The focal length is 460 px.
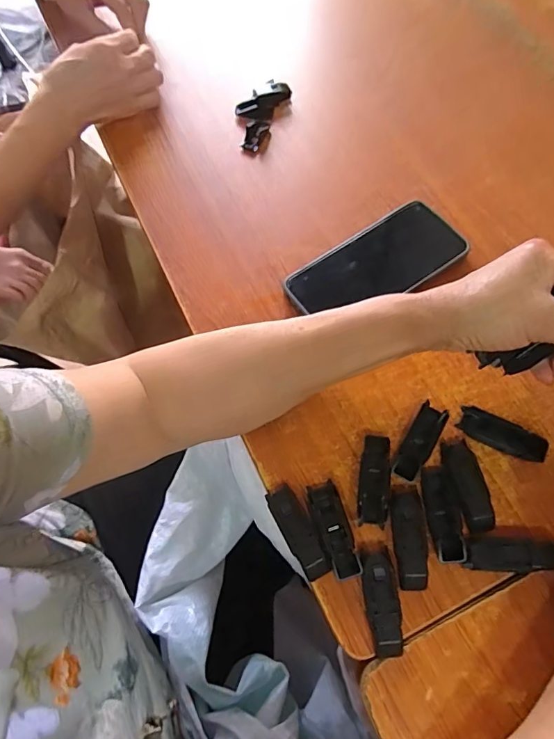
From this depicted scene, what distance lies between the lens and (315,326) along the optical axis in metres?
0.326

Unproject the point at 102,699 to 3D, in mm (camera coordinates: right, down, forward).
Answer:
(-92, 174, 238)

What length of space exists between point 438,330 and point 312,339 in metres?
0.086

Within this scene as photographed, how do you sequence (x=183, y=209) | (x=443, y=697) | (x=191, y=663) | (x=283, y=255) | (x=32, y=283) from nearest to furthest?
(x=443, y=697) → (x=191, y=663) → (x=283, y=255) → (x=183, y=209) → (x=32, y=283)

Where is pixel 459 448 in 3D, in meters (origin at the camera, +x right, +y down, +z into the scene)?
(0.138, 0.060, 0.341)

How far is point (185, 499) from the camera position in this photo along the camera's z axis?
446mm

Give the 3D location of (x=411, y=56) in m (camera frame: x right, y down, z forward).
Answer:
(0.162, -0.375, 0.563)

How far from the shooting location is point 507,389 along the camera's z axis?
0.374 meters

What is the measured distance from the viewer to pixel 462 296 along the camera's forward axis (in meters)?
0.301

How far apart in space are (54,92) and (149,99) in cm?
10.0

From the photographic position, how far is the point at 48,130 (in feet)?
1.527

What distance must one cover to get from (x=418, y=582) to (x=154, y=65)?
0.565 metres

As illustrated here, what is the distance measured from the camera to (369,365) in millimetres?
332

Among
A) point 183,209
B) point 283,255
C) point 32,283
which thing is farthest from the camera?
point 32,283

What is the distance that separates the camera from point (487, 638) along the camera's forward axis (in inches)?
11.69

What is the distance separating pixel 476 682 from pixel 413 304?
0.251 metres

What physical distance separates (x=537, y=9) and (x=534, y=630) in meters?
0.707

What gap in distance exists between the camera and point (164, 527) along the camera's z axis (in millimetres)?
432

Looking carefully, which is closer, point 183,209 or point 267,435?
point 267,435

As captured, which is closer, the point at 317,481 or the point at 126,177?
the point at 317,481

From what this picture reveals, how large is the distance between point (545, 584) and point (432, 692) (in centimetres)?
10.7

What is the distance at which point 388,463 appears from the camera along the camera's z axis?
13.32 inches

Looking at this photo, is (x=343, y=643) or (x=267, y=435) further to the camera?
(x=267, y=435)
